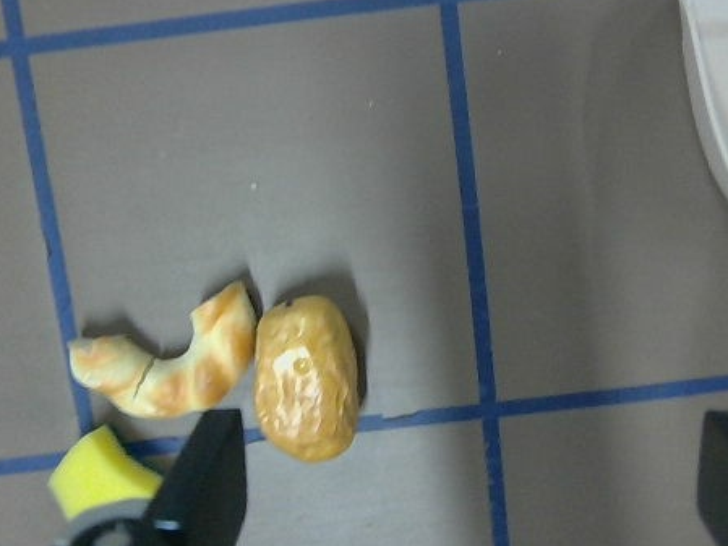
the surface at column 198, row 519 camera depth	0.112 m
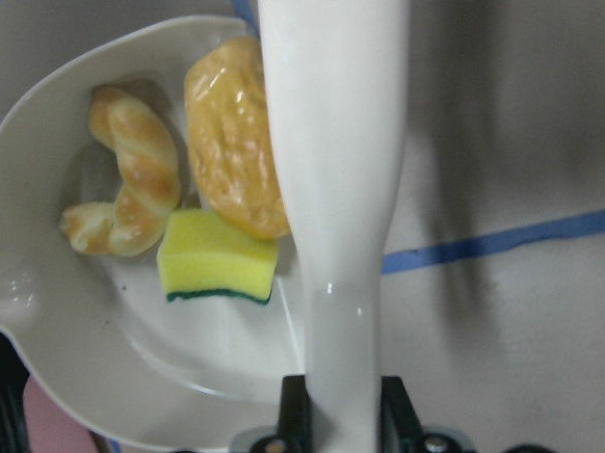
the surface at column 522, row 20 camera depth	0.184 m
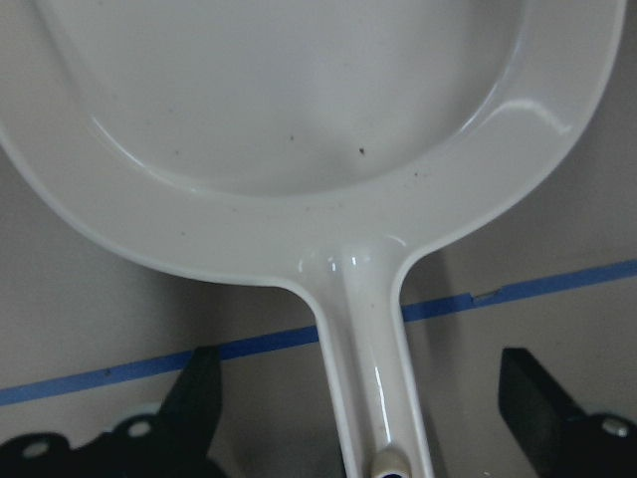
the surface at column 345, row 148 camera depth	0.205 m
